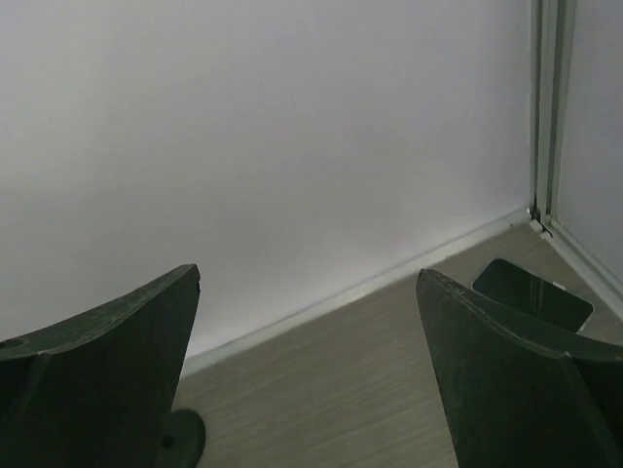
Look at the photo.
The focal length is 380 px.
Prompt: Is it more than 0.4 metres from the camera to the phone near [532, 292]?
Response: yes

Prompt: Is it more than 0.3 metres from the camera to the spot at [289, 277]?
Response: yes

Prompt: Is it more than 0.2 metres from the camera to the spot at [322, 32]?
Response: yes

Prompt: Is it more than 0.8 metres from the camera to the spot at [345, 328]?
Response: no

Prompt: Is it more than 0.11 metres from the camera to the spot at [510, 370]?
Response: no

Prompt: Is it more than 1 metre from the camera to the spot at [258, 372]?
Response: no

